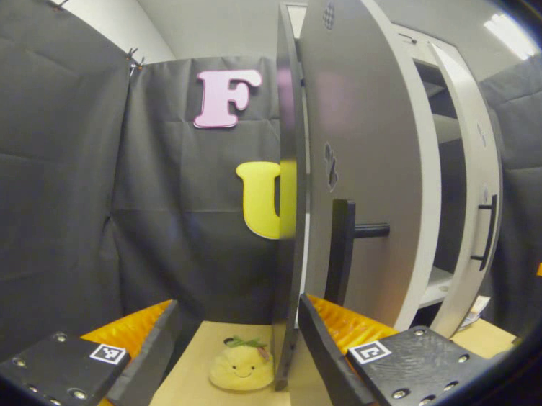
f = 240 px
What's the depth of the surface at <138, 81> in this frame?
[A] 1534 millimeters
[B] 844 millimeters
[C] 2790 millimeters
Answer: [B] 844 millimeters
Which is more close to camera, the surface at <109, 142> or the surface at <72, 76>?
[A] the surface at <72, 76>
[B] the surface at <109, 142>
Answer: [A] the surface at <72, 76>
Camera-to-surface at <210, 246> range?
[A] 870 millimeters
[B] 1571 millimeters
Answer: [A] 870 millimeters
distance from the surface at <109, 142> to the surface at <138, 81>?
[A] 86 millimeters
[B] 402 millimeters
[C] 868 millimeters
[D] 186 millimeters
Answer: [B] 402 millimeters
